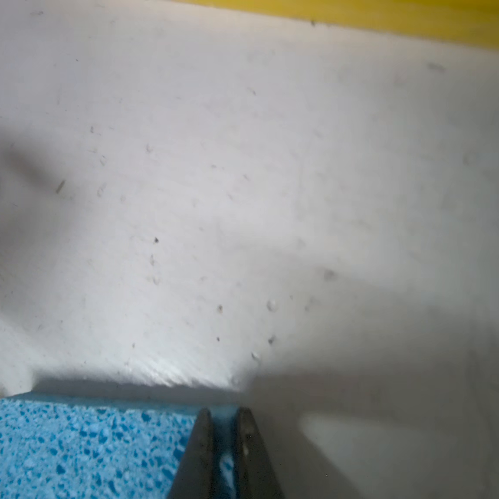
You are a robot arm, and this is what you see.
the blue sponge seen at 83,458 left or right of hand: Left.
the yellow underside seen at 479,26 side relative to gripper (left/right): Right.
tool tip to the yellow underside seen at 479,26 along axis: 3.5 centimetres.
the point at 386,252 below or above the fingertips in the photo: Above.
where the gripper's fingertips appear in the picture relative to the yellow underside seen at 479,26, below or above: Below.
